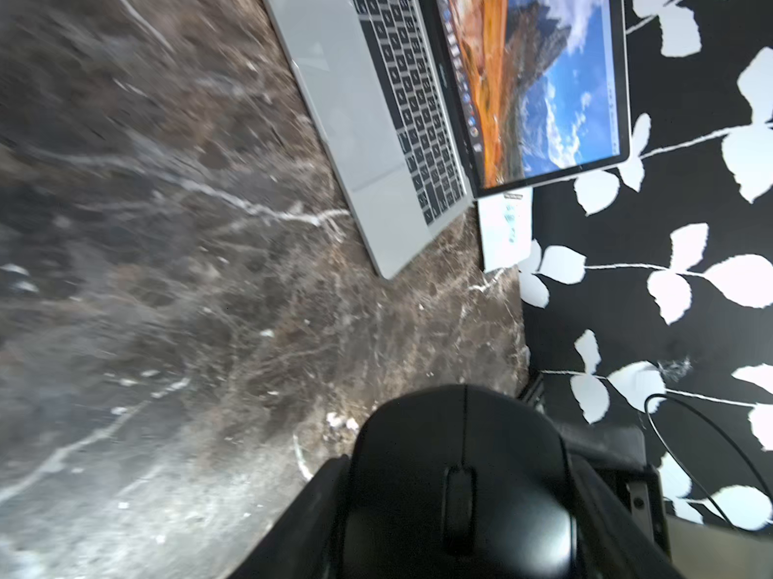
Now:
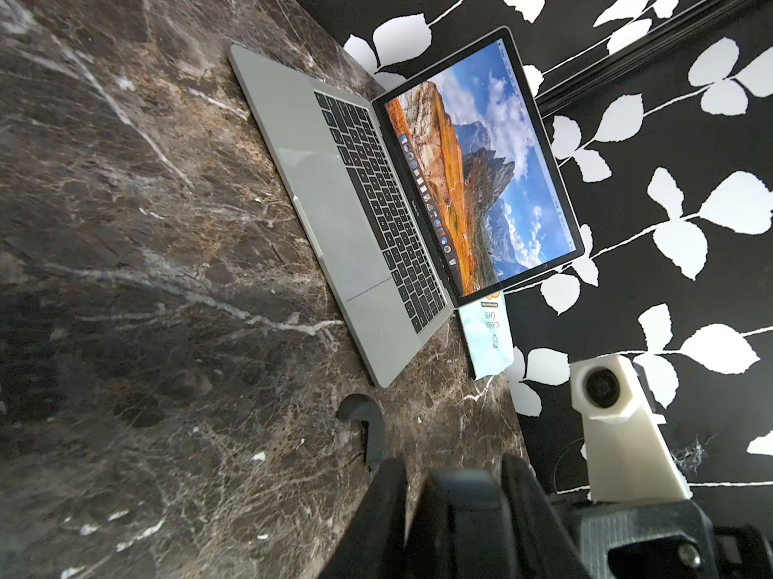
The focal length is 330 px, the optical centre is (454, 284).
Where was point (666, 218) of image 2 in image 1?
[748, 121]
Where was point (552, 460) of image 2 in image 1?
[548, 345]
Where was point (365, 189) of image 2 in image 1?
[381, 50]
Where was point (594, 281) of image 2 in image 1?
[636, 185]
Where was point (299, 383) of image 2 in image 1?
[302, 271]
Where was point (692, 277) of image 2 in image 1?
[750, 199]
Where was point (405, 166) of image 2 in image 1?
[436, 16]
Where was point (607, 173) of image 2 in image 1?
[696, 46]
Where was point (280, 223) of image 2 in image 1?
[280, 98]
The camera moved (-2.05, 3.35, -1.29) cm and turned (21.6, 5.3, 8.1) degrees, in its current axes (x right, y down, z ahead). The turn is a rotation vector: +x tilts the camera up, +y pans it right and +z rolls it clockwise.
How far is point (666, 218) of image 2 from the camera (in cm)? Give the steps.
Same point in image 1: (748, 121)
Lens distortion: small, but non-square pixels can throw off triangulation
Estimated depth ~ 61.2 cm
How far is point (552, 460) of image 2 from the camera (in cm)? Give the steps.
Same point in image 1: (548, 345)
Lens distortion: small, but non-square pixels can throw off triangulation
Estimated depth ~ 66.6 cm
